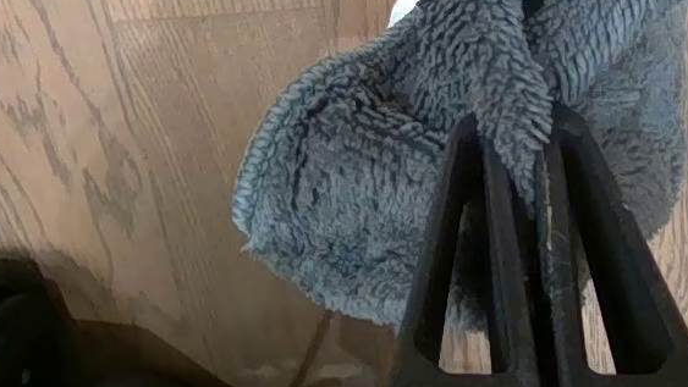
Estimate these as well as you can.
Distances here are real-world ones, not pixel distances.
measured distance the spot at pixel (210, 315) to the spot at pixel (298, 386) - 81 mm
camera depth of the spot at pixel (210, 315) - 573 mm
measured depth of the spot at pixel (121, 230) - 552 mm
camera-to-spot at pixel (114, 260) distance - 563 mm
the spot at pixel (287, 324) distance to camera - 566 mm
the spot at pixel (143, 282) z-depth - 568 mm
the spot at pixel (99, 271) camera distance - 570 mm
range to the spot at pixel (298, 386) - 584 mm
